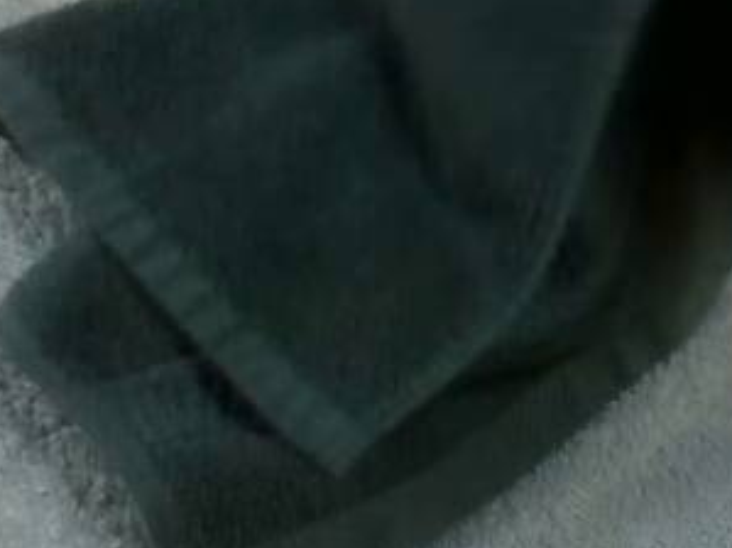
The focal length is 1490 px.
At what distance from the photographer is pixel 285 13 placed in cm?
39.8

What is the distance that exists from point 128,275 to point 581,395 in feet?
0.381

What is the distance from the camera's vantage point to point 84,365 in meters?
0.352

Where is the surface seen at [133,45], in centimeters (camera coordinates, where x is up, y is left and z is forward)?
(5.5, 5.6, 37.9)

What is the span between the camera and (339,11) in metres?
0.402

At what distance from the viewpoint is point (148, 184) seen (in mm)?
365

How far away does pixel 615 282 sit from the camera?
0.378m

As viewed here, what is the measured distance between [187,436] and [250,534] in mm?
27

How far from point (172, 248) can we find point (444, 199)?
0.068 m

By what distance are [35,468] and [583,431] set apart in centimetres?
13.4

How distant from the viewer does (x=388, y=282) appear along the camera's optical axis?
364mm

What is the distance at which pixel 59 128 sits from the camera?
0.369 meters

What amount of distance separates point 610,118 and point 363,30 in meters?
0.071

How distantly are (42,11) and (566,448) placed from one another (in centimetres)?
17.7

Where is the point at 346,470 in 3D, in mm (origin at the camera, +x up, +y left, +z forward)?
(-46, 5, 348)

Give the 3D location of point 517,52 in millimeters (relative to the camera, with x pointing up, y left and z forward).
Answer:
(56, -38, 379)

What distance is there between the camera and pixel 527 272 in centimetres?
36.5

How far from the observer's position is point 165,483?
1.122 feet
